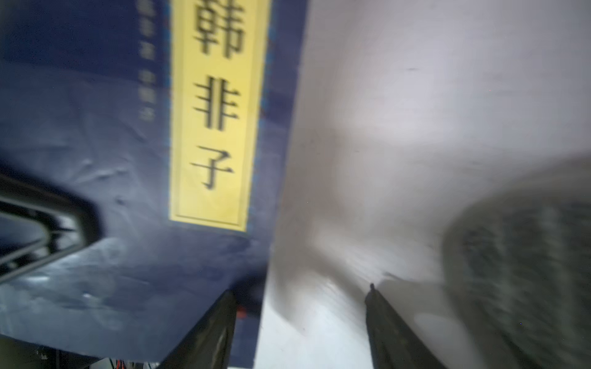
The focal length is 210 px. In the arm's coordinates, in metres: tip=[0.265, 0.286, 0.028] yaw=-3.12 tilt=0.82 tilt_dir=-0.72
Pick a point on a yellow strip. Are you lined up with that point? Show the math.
Yellow strip: pixel (214, 111)
Going straight down, the gripper lands at: (320, 286)
Offset right in the image ≈ -0.002 m
Offset up in the image ≈ 0.071 m
Image right, in the arm's axes = (cos(yaw), sin(yaw)) = (cos(-3.12), sin(-3.12)) = (-1.000, -0.022)
Image up, in the arm's axes = (-sin(yaw), cos(yaw)) = (0.022, -1.000)
Move = offset right * image right + offset up * image up = -0.002 * (-1.000, -0.022) + 0.071 * (0.022, -1.000) = (0.004, -0.071) m
Goal = tip + move = (0.265, 0.286) + (0.004, -0.071) = (0.269, 0.215) m
Distance to move = sqrt(0.004^2 + (-0.071)^2) = 0.071 m
Lined up (within 0.02 m)? 0.071 >= 0.02, so no
